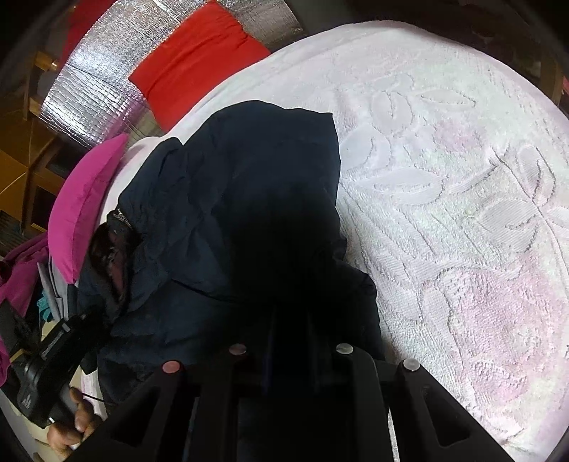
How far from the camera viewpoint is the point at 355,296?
4.25 inches

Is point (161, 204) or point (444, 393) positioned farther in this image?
point (161, 204)

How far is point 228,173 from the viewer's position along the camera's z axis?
0.546ft

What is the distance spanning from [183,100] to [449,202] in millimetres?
642

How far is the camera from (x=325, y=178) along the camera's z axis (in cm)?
14.5

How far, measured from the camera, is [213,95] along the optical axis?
1.243 feet

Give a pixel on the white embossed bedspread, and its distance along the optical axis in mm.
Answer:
[462,213], 102 mm

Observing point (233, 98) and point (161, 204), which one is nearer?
point (161, 204)

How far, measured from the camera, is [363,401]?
0.051 m

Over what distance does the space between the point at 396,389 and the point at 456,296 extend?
6.7cm

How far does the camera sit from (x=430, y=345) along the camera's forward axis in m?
0.091

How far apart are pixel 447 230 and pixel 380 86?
16.9 centimetres

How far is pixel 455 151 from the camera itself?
114 mm

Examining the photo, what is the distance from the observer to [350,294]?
4.29 inches

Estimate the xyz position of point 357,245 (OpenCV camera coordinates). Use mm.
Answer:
(43, -4, 131)

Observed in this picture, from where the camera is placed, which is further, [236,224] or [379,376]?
[236,224]

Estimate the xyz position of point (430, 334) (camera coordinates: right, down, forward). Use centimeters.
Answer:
(7.7, 4.5, 9.3)

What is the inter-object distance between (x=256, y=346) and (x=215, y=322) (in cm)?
6.9
